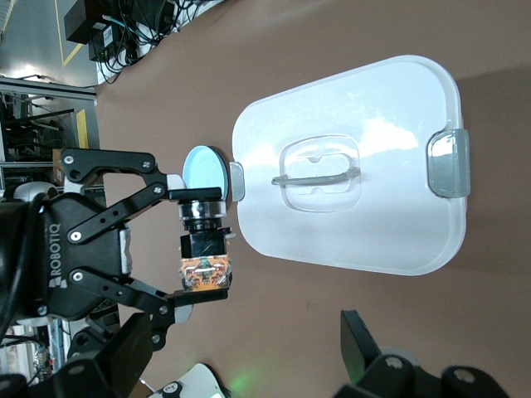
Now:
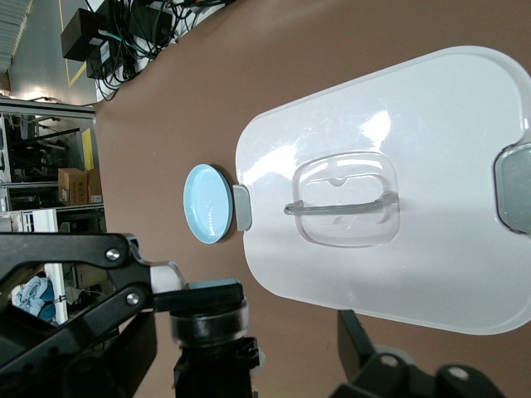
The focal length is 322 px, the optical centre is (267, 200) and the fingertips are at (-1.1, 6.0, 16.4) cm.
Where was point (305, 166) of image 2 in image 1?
[290, 146]
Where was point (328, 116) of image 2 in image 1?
[308, 105]
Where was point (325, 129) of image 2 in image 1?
[306, 116]
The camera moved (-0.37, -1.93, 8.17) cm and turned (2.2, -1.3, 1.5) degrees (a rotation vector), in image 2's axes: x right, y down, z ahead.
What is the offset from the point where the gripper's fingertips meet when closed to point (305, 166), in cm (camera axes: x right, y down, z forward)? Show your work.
Match in image 1: (290, 146)
Lens distortion: small
Without the rotation = (290, 146) rotated by (-2.2, 1.3, -1.5) degrees = (296, 158)
Shift in x = 296 − 305 = -9 px, too small to triangulate
Depth ≈ 36.6 cm
Right of the camera = (x − centre x) × depth / focal length = (305 − 267) × 36.6 / 322 = 4.3 cm
Down from the camera = (y − centre y) × depth / focal length = (166 − 200) × 36.6 / 322 = -3.9 cm
Offset = (right, down, depth) − fingertips = (4.3, -3.9, 36.6) − (-1.1, 6.0, 16.4) = (5.4, -9.9, 20.2) cm
Between the fingers? no
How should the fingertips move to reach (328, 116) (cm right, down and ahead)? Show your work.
Match in image 1: (308, 105)
Lens distortion: small
Without the rotation = (308, 105) rotated by (-2.2, 1.3, -1.5) degrees = (313, 117)
Shift in x = 313 − 328 = -15 px
Pixels from centre = 313 − 267 = 46 px
Depth = (focal length × move right − pixels from centre × move ahead) / shift = (322 × (-0.37) − 46 × 8.17) / (-15) = (-119.14 − 375.82) / (-15) = -494.96 / (-15) = 33.0 cm
Right of the camera = (x − centre x) × depth / focal length = (328 − 267) × 33.0 / 322 = 6.3 cm
Down from the camera = (y − centre y) × depth / focal length = (116 − 200) × 33.0 / 322 = -8.6 cm
Offset = (right, down, depth) − fingertips = (6.3, -8.6, 33.0) − (-1.1, 6.0, 16.4) = (7.4, -14.6, 16.6) cm
Between the fingers? no
